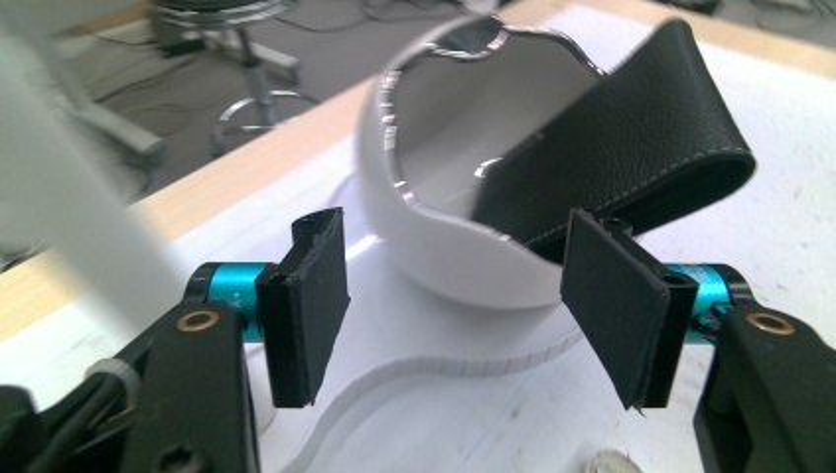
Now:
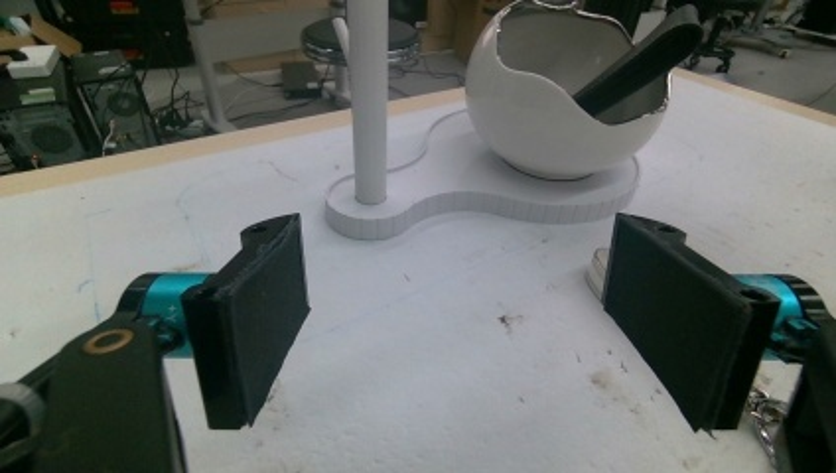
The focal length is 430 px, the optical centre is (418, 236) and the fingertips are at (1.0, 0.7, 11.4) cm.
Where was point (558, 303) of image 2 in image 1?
out of view
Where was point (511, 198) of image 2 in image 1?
[451, 357]
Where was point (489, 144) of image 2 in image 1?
[405, 271]
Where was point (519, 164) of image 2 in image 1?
[447, 295]
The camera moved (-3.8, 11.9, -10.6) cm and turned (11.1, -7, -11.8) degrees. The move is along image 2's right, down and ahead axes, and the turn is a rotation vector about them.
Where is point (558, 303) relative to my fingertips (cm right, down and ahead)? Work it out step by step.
Match in image 1: out of view, so can't triangulate
Depth: about 22.8 cm
Right of the camera = (x - centre x) * depth / focal length = (558 - 418) * 22.8 / 430 = 7.4 cm
Down from the camera = (y - centre y) * depth / focal length = (303 - 236) * 22.8 / 430 = 3.6 cm
Offset = (right, down, depth) - fingertips = (7.4, 3.6, 22.8) - (1.0, 0.7, 11.4) = (6.4, 2.9, 11.4) cm
Between the fingers? no
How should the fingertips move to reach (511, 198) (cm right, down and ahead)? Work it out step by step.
Match in image 1: (451, 357)
Lens distortion: small
Without the rotation = (451, 357) rotated by (-11.1, 7, 11.8) degrees = (472, 466)
Parallax in y = 466 - 198 = 268 px
Pixels from centre = 466 - 236 = 230 px
Depth = (focal length * move down - pixels from centre * move ahead) / parallax = (430 * 11.9 - 230 * (-10.6)) / 268 = (5117 - (-2438)) / 268 = 7555 / 268 = 28.2 cm
Right of the camera = (x - centre x) * depth / focal length = (511 - 418) * 28.2 / 430 = 6.1 cm
Down from the camera = (y - centre y) * depth / focal length = (198 - 236) * 28.2 / 430 = -2.5 cm
Offset = (right, down, depth) - fingertips = (6.1, -2.5, 28.2) - (1.0, 0.7, 11.4) = (5.1, -3.2, 16.8) cm
Between the fingers? no
